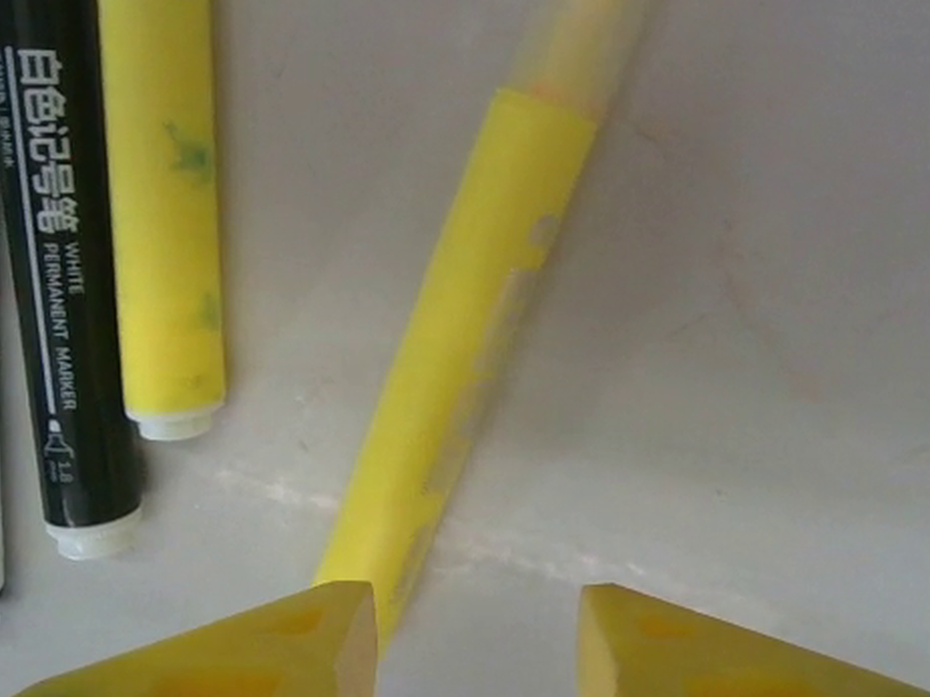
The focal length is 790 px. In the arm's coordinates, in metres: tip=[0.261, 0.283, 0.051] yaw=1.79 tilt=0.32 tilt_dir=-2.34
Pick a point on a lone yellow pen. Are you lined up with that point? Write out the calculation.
Lone yellow pen: at (471, 260)
Spot straight below the gripper: (515, 506)
Offset right in the picture ≈ -0.005 m
Offset up in the picture ≈ 0.040 m
Picture right, in the arm's axes = (cos(yaw), sin(yaw)) = (cos(1.79), sin(1.79)) = (-0.217, 0.976)
Picture up, in the arm's axes = (-sin(yaw), cos(yaw)) = (-0.976, -0.217)
Move = offset right × picture right + offset up × picture up = -0.005 × (-0.217, 0.976) + 0.040 × (-0.976, -0.217) = (-0.038, -0.014) m
Target = tip + move = (0.261, 0.283) + (-0.038, -0.014) = (0.223, 0.269) m
Distance to move = √((-0.038)² + (-0.014)²) = 0.040 m
Lined up (within 0.02 m)? 0.040 ≥ 0.02, so no
